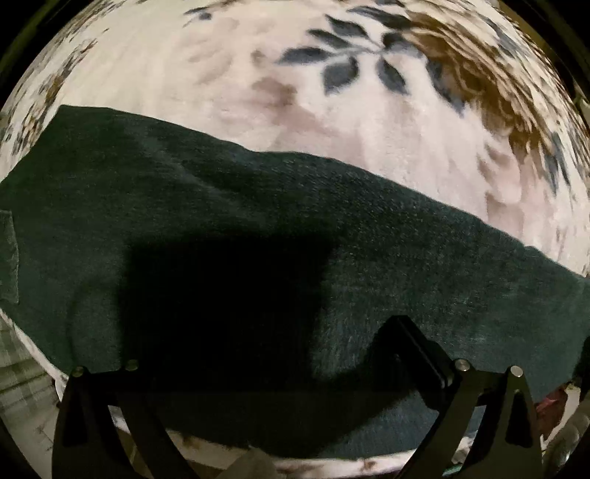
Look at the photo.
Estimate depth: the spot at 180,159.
Maybe 8.4cm.
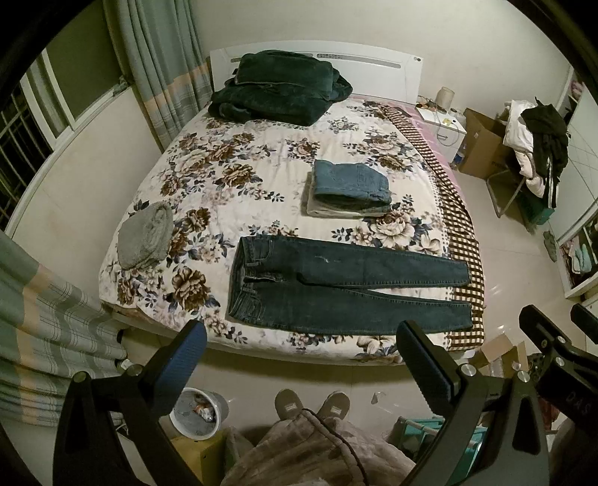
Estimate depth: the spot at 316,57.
Maybe 131.7cm.
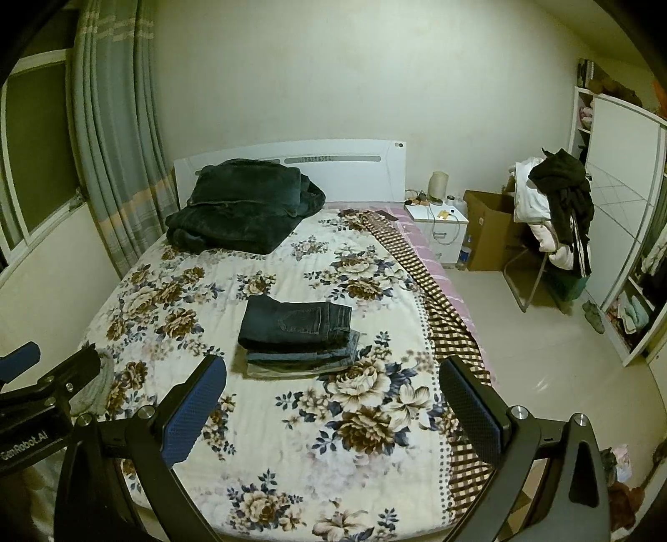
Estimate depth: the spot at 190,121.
Maybe 144.7cm.
